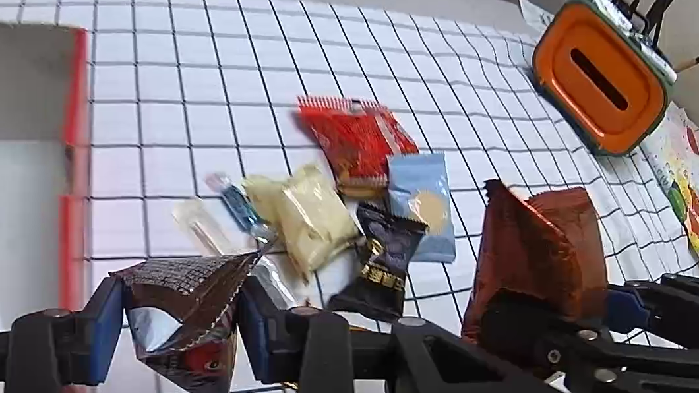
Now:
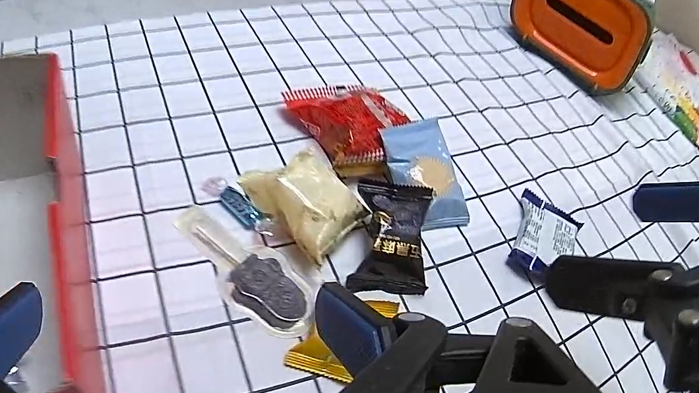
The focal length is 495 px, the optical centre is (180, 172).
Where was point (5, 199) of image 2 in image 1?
[8, 160]
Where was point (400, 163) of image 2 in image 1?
[401, 192]
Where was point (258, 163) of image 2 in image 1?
[264, 167]
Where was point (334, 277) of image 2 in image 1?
[318, 293]
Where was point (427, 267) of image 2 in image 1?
[407, 298]
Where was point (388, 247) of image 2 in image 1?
[374, 276]
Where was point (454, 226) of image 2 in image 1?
[440, 262]
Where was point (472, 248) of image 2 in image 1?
[452, 287]
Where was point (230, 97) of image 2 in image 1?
[246, 91]
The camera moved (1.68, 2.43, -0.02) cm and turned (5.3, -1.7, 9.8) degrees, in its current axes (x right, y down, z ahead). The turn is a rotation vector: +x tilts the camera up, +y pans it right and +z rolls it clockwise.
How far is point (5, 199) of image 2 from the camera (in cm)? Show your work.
Same point in image 1: (8, 160)
Lens distortion: too large to triangulate
Depth ≈ 35.2 cm
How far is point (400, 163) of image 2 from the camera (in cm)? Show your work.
Same point in image 1: (401, 192)
Lens distortion: too large to triangulate
Depth ≈ 34.1 cm
